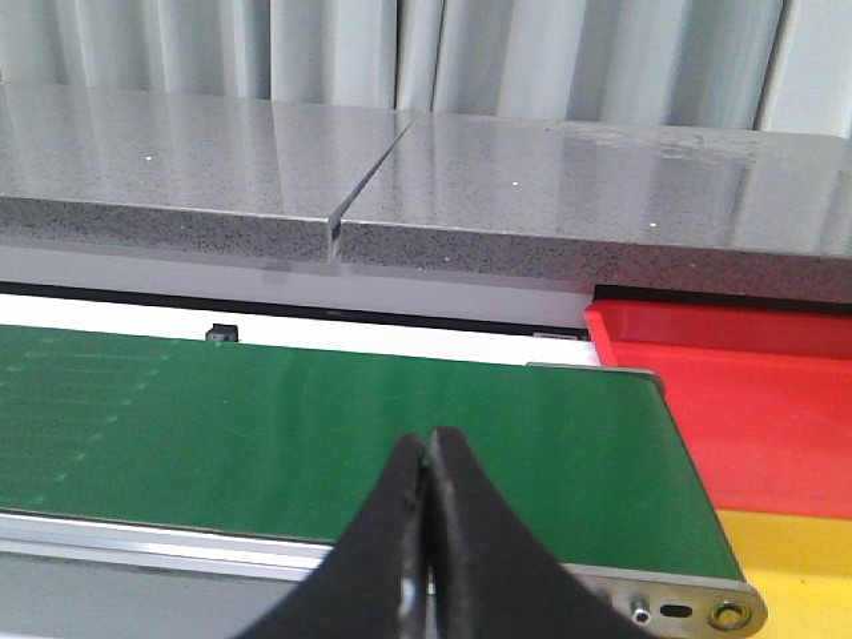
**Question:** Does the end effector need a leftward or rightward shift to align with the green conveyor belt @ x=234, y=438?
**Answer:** Hmm, left.

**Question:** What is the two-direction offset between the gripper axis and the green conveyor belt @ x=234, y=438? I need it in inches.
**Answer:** Move the gripper 3.7 in to the left and 3.9 in down.

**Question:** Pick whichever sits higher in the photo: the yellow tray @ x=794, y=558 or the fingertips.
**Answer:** In the photo, the fingertips appear higher than the yellow tray @ x=794, y=558.

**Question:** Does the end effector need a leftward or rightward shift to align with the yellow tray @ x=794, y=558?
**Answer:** Hmm, right.

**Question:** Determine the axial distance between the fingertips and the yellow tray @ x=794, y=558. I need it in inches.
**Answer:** Approximately 7.0 in.

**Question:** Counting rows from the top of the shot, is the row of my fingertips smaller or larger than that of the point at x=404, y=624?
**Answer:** The row number is smaller for the fingertips.

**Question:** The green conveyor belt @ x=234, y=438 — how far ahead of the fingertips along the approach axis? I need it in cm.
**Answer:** About 17.2 cm, forward only.

